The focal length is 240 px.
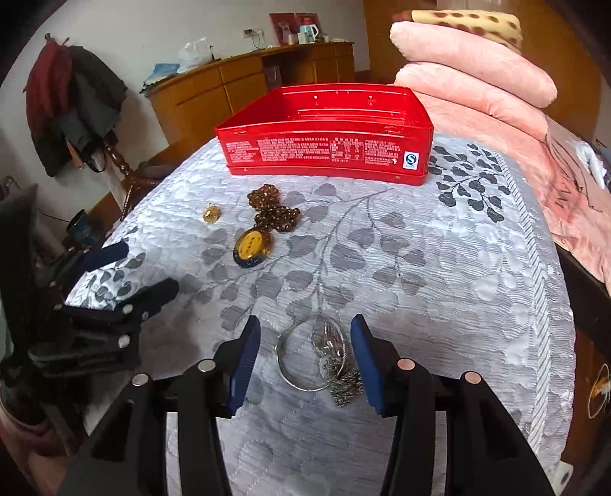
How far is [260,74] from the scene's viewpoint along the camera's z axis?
135.6 cm

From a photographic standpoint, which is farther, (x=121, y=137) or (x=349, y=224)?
(x=121, y=137)

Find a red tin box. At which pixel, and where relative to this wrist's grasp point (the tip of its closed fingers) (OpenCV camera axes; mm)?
[324, 129], offset (18, -164, 76)

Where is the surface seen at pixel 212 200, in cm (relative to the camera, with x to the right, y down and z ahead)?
(-11.0, -7.1, 25.8)

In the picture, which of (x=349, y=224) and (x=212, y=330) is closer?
(x=212, y=330)

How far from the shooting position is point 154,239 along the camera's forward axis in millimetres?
230

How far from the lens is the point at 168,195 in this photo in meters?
0.288

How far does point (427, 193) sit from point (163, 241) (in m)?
0.290

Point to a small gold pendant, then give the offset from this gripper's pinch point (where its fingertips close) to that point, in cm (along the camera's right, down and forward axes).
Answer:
[211, 213], offset (-9.9, -8.5, 10.0)

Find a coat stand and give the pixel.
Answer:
(77, 99)

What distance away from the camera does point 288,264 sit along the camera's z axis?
18.5cm

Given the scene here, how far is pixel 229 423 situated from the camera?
4.51 inches

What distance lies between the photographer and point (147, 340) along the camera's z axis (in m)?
0.155

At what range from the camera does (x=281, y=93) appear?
36.2 centimetres

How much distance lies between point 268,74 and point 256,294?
6.570 ft

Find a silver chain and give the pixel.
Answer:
(340,366)

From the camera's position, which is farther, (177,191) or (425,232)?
(177,191)

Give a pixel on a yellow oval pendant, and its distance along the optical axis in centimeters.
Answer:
(251, 246), 19.2 centimeters

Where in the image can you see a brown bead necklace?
(273,210)

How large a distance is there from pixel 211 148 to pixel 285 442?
1.386 ft

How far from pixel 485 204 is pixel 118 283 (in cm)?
41.2

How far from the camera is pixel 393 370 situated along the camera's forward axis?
67 millimetres

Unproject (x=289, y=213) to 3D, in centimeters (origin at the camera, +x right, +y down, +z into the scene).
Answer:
(-1.5, -4.2, 21.2)
